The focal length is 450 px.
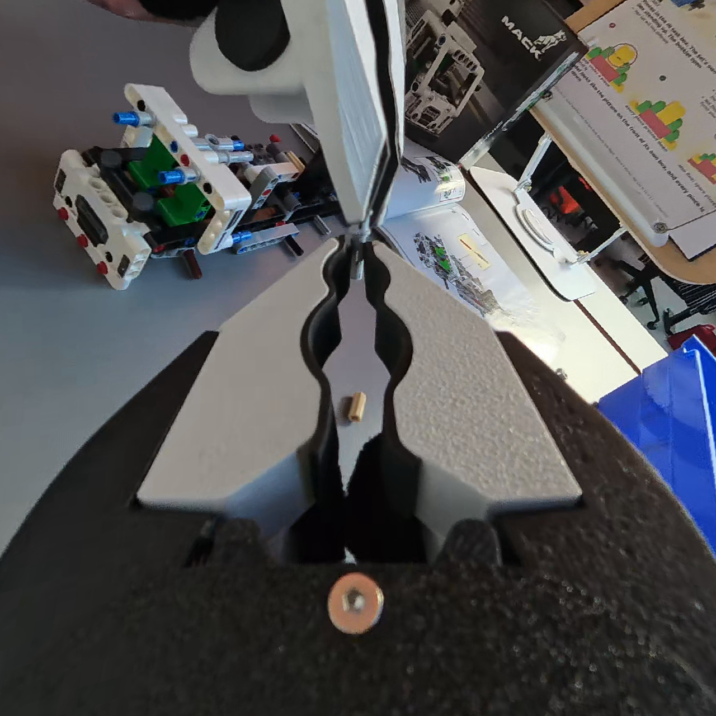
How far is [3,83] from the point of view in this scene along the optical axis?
0.217m

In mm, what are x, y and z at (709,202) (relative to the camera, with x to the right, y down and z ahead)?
(363, -162, 440)

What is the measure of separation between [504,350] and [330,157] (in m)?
0.075

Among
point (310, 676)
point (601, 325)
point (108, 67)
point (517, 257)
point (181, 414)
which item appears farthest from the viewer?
point (601, 325)

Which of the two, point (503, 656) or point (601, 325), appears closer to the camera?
point (503, 656)

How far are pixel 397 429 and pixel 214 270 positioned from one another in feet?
0.645

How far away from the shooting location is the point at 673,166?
44.7 cm

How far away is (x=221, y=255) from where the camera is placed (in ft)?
0.826

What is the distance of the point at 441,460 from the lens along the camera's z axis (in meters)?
0.072

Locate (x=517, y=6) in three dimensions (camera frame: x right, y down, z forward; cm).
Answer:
(15.4, -33.8, 38.4)

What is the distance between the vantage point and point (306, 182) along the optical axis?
0.845ft

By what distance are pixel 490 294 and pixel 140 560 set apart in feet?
1.328

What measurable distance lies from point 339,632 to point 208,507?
0.083 feet

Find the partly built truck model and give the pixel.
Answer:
[151,185]

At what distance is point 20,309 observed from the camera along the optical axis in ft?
0.582

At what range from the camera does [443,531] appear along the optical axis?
3.02 inches

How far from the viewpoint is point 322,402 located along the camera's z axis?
8.1cm
